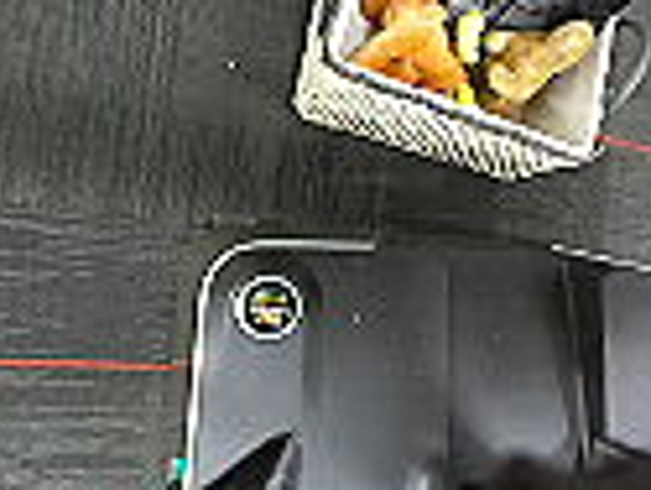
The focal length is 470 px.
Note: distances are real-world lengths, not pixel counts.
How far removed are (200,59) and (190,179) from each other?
162 mm

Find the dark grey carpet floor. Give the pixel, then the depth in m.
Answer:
(85, 195), 0.615 m

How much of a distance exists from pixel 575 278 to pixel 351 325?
29.2 centimetres

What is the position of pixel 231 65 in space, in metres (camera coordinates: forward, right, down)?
(0.658, -0.127, -0.247)

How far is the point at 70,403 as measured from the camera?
612mm

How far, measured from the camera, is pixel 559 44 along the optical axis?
0.577m

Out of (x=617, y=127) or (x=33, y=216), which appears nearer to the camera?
(x=33, y=216)

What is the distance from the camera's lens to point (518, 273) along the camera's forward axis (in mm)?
520

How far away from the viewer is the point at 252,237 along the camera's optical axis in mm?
420

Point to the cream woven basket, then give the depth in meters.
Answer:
[424,122], 0.600 meters

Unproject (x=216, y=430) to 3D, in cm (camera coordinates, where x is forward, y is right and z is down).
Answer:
(37.8, -8.7, 14.9)

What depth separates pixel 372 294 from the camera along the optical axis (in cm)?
42.9

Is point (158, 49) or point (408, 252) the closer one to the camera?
point (408, 252)

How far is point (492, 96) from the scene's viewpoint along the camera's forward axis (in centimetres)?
65.8

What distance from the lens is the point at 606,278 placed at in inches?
19.66

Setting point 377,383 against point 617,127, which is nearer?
point 377,383

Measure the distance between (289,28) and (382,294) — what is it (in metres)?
0.444

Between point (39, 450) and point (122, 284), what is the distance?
23.0cm

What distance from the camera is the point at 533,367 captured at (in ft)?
1.637

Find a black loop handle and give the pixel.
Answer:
[632, 59]
